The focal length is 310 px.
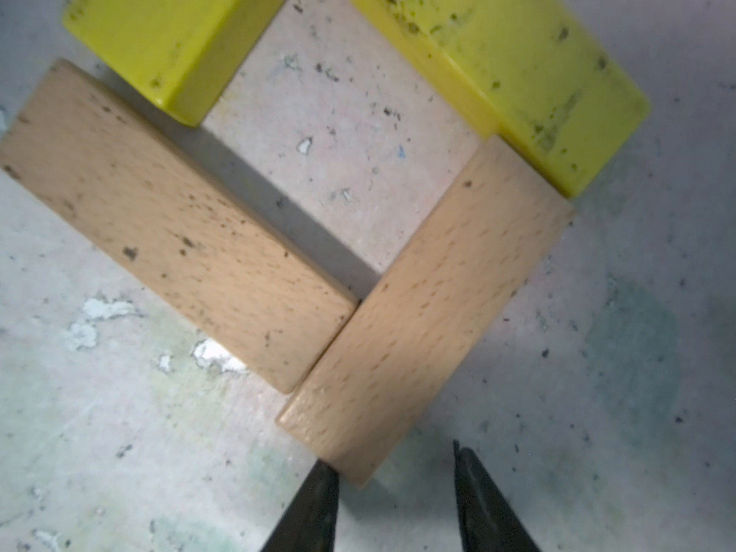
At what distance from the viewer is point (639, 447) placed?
92 mm

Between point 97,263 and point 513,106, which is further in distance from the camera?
point 97,263

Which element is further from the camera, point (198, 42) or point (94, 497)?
point (94, 497)

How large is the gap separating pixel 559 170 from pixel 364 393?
0.07m

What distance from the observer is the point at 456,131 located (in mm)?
91

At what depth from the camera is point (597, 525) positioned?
9.4cm

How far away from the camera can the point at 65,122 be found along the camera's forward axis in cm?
8.6

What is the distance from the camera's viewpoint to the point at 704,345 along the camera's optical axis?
9.0 centimetres

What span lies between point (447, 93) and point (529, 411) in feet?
0.30

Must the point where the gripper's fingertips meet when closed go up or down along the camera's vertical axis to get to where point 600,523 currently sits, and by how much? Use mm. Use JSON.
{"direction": "down", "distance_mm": 22}

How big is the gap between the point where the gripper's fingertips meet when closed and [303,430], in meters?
0.03

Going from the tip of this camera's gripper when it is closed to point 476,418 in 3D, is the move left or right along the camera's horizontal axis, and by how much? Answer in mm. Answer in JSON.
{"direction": "right", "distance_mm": 27}

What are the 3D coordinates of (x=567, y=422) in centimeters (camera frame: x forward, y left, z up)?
(9.3, -6.4, -4.3)

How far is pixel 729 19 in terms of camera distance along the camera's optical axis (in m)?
0.09

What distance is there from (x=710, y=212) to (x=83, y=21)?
0.585 feet

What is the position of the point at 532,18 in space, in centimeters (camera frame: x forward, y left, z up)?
(7.7, -4.1, 6.0)

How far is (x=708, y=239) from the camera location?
8.9 centimetres

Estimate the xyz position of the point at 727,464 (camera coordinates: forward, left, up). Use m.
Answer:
(0.091, -0.118, -0.057)

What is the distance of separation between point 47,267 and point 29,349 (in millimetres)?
24

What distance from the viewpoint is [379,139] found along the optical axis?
0.303 ft

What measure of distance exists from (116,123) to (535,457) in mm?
148

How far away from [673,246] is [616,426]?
55 millimetres

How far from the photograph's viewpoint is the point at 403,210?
0.306 ft

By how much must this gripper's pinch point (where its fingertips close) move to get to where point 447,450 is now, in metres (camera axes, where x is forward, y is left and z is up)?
(0.002, -0.018, 0.002)
